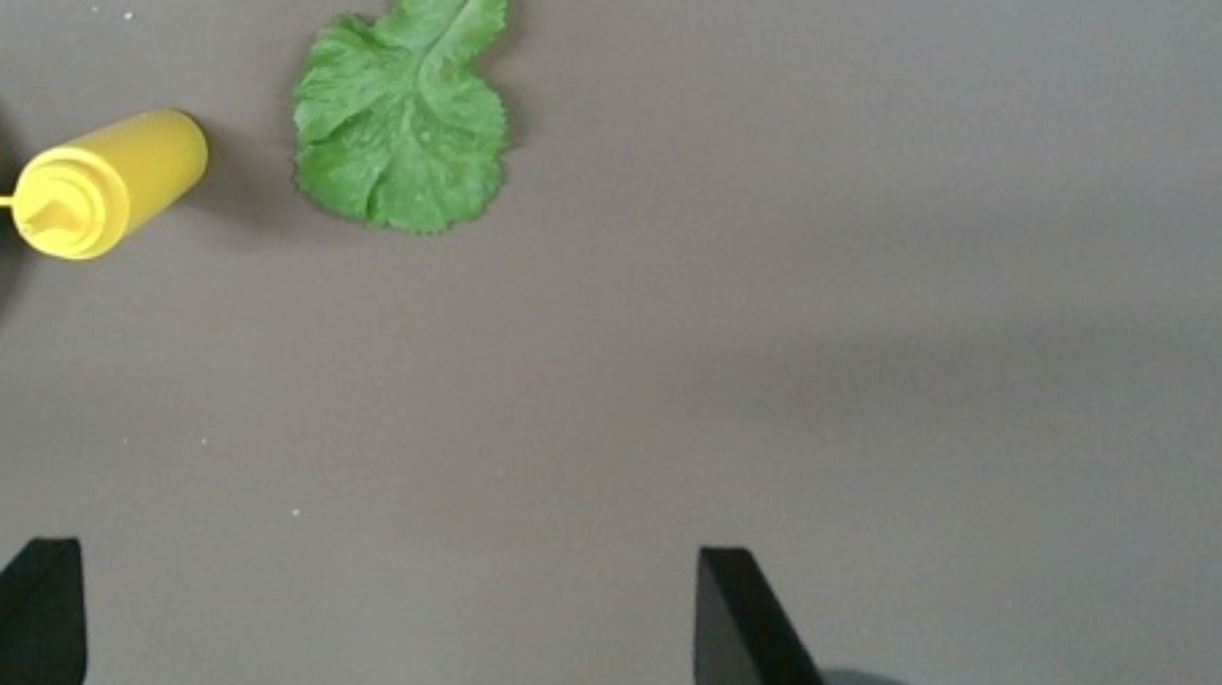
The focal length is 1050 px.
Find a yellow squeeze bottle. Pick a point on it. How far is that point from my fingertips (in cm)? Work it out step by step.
Where the fingertips would meet: pixel (399, 570), depth ≈ 16.4 cm
Yellow squeeze bottle: pixel (87, 192), depth ≈ 41.8 cm
Ahead = object depth - fingertip depth = 41.8 - 16.4 = 25.4 cm
Right of the fingertips ≈ -14.2 cm
Down from the fingertips ≈ -5.9 cm
Straight-line distance = √(ahead² + right² + down²) = √(25.4² + (-14.2)² + (-5.9)²) = 29.7 cm
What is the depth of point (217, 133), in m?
0.56
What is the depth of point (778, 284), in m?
0.57
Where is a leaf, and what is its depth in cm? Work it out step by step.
Location: (403, 130)
Edge pixels: (307, 65), (494, 92)
Span in pixels = √((494 - 307)² + (92 - 65)²) = 189 px
Real span ≈ 9.7 cm
Distance = focal length × real span / span in pixels = 1050 × 9.7 / 189 = 53.9 cm
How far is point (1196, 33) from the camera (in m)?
0.54
